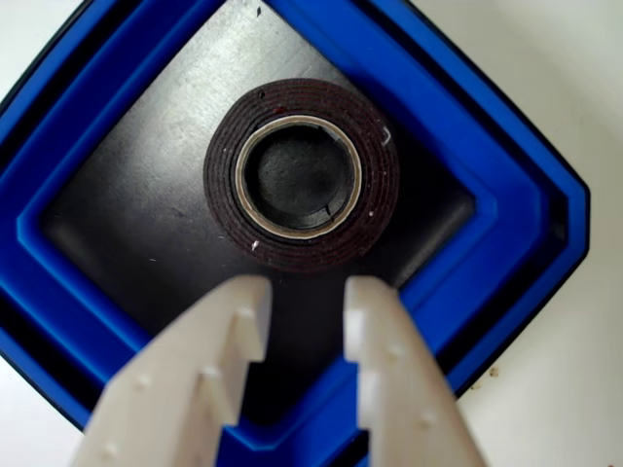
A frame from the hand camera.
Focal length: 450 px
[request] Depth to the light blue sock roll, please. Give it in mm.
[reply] no light blue sock roll in view
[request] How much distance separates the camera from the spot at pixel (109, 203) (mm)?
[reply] 155
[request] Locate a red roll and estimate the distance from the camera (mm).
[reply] (301, 176), 151 mm
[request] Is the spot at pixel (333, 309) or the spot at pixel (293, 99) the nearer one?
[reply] spot at pixel (293, 99)
